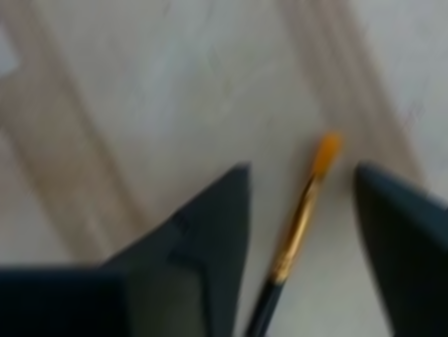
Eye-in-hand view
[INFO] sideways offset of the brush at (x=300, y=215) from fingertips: left 0.003m
